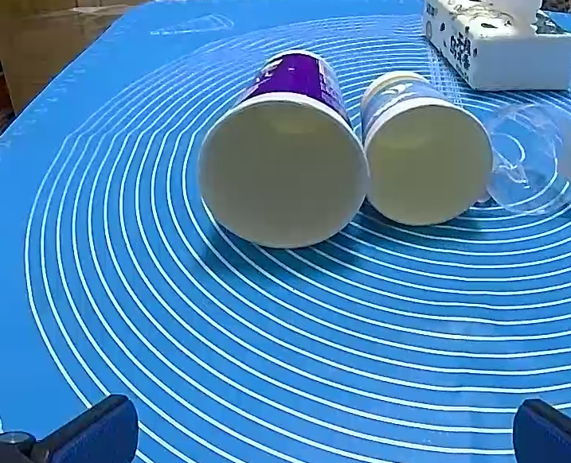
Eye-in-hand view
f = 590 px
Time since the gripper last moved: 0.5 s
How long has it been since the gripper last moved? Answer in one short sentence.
It has been 0.5 s since the gripper last moved.
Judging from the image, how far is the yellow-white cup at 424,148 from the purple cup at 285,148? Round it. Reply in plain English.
The yellow-white cup at 424,148 and the purple cup at 285,148 are 0.07 m apart.
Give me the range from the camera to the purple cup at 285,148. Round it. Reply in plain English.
The estimated depth of the purple cup at 285,148 from the camera is 0.27 m.
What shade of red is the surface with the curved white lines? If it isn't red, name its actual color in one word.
Blue
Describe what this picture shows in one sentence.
Two paper cups lie on their sides with their open ends facing the camera on a blue surface patterned with curved white lines, with a clear plastic item and a white box nearby and dark gripper tips at the bottom edge.
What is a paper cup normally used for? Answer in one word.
Drinking
